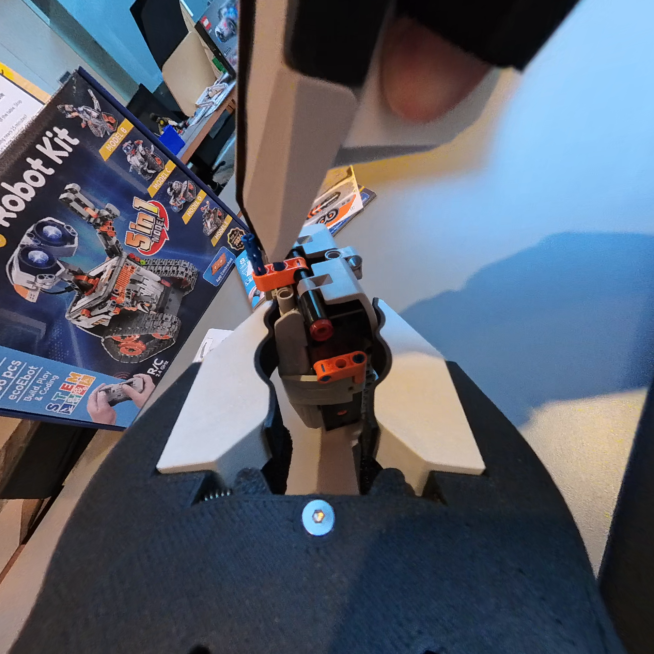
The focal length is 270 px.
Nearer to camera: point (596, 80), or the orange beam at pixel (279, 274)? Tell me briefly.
The orange beam at pixel (279, 274) is closest.
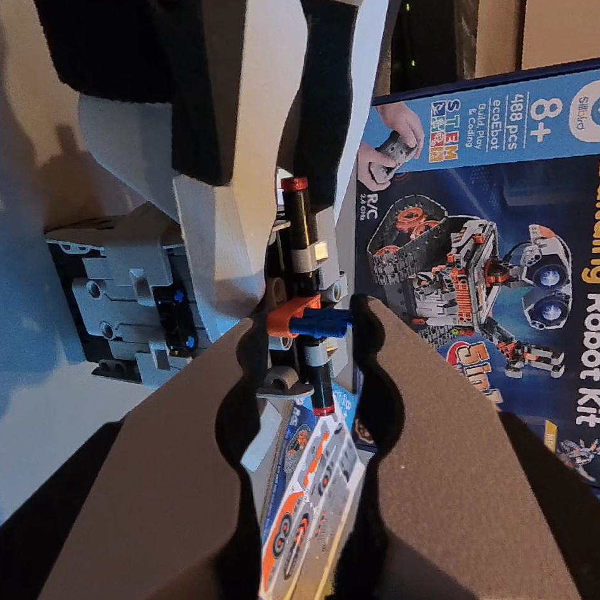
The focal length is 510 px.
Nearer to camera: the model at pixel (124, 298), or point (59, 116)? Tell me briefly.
The model at pixel (124, 298) is closest.
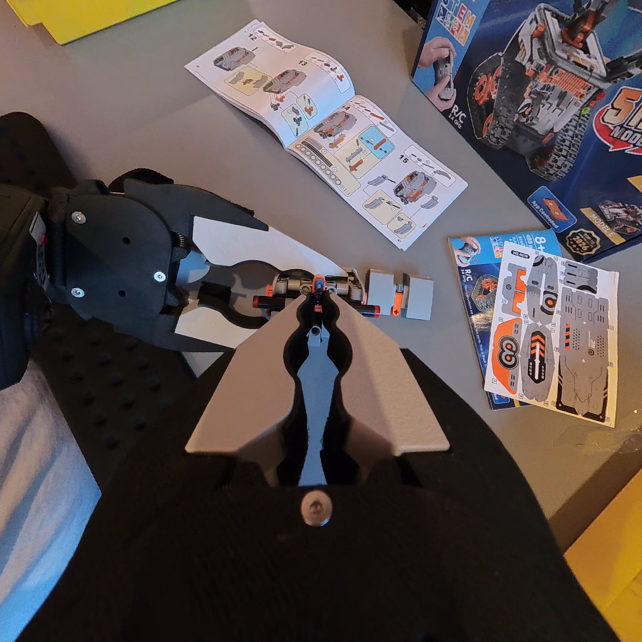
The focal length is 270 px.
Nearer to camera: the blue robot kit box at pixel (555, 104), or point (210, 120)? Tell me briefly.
The blue robot kit box at pixel (555, 104) is closest.
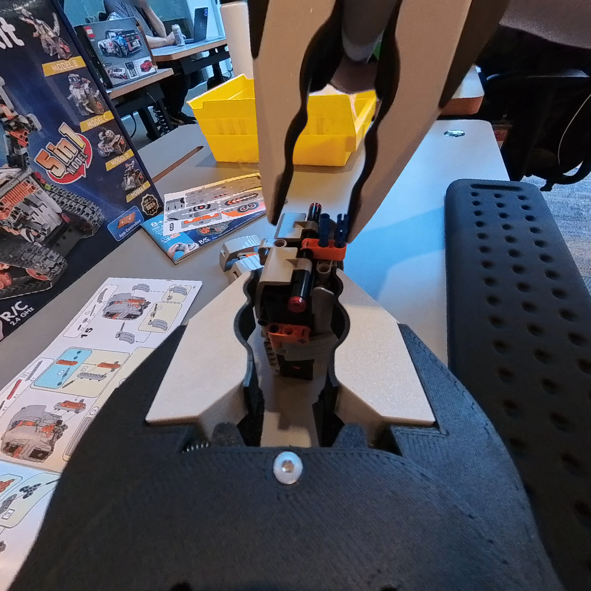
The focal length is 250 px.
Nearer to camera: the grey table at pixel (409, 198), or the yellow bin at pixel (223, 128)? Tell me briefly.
The grey table is closest.
